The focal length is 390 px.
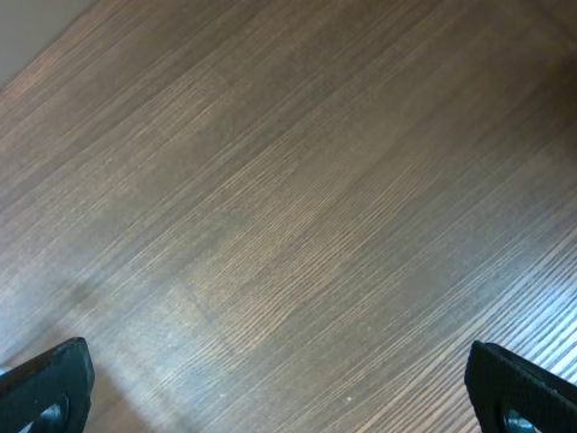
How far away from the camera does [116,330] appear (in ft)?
1.256

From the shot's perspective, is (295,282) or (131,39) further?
(131,39)

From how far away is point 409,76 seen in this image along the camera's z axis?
1.279 feet

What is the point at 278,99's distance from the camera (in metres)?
0.396

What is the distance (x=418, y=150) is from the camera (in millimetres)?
381

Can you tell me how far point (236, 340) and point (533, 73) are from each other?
15.41 inches

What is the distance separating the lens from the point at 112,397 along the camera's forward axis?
376mm

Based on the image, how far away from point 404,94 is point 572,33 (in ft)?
0.585

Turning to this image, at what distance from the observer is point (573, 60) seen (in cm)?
38.1

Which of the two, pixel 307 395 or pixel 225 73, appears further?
pixel 225 73

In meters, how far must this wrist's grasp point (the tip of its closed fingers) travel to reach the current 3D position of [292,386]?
0.299

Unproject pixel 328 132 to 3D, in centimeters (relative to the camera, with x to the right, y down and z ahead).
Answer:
(4.0, -8.3, 38.9)

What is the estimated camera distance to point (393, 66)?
15.43 inches

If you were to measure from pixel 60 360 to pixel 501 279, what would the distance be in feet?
1.236

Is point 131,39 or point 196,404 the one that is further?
point 131,39

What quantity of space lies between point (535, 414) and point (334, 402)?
32.0 centimetres

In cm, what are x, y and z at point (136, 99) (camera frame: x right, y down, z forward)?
(-15.9, -12.3, 40.7)

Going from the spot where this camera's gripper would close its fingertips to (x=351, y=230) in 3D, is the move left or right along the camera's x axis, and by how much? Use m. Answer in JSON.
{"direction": "right", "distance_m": 0.061}

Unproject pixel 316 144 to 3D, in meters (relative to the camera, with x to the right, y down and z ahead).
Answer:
(0.028, -0.071, 0.389)

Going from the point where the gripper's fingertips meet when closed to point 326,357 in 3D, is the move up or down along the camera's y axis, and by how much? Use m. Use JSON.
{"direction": "down", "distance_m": 0.098}

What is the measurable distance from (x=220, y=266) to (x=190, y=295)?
4.1 cm

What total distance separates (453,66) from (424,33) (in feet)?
0.150

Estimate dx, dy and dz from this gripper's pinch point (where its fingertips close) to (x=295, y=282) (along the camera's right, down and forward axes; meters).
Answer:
(0.007, 0.028, 0.281)

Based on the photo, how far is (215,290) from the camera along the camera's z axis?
0.380 metres

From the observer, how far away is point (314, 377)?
0.366 meters
